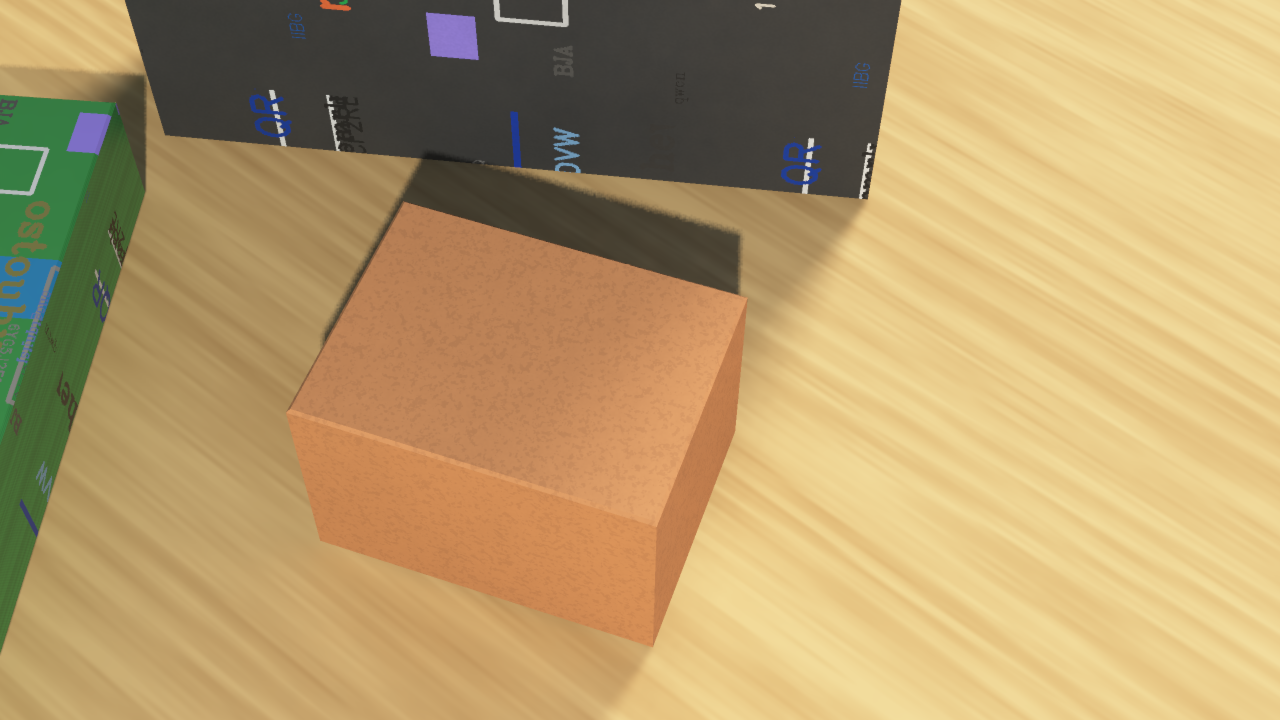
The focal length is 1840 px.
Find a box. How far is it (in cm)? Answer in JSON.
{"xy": [522, 419], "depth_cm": 40.6}
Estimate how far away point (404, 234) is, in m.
0.436
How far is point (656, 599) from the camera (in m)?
0.421
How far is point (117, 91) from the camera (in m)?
0.541
